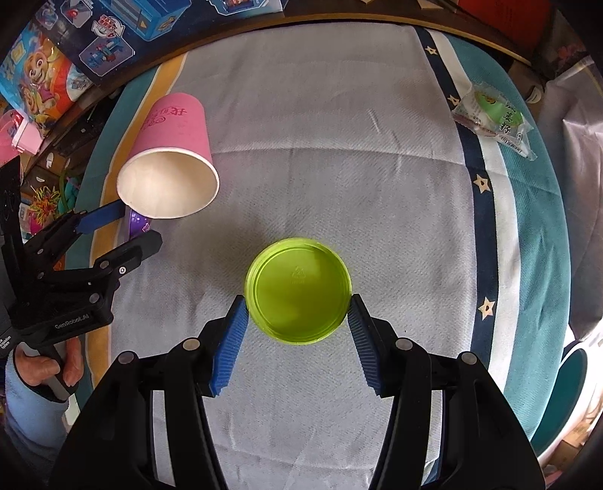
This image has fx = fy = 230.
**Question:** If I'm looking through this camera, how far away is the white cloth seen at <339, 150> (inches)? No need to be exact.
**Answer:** 6 inches

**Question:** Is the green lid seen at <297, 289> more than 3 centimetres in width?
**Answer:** Yes

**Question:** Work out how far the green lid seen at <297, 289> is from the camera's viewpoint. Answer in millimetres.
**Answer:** 123 millimetres

